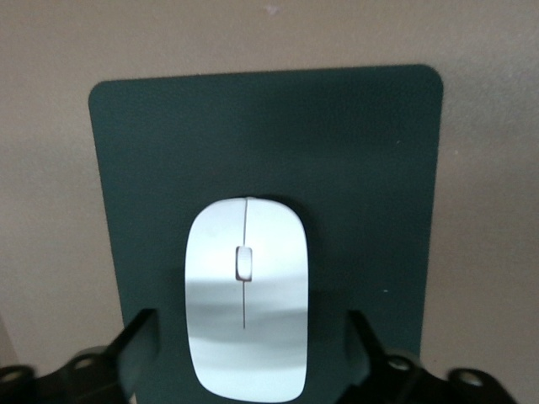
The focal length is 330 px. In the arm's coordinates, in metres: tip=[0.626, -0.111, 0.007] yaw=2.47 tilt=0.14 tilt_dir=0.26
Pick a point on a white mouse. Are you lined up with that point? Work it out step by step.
White mouse: at (245, 295)
Where the gripper would land: (251, 328)
Offset right in the picture ≈ 0.000 m
Offset up in the picture ≈ 0.026 m
Picture right, in the arm's axes = (cos(yaw), sin(yaw)) = (cos(2.47), sin(2.47)) = (-0.783, 0.622)
Picture up, in the arm's axes = (-sin(yaw), cos(yaw)) = (-0.622, -0.783)
Move = offset right × picture right + offset up × picture up = 0.000 × (-0.783, 0.622) + 0.026 × (-0.622, -0.783) = (-0.016, -0.020) m
Target = tip + move = (0.626, -0.111) + (-0.016, -0.020) = (0.610, -0.131) m
Length of the move = √((-0.016)² + (-0.020)²) = 0.026 m
Lined up (within 0.02 m)? 0.026 ≥ 0.02, so no
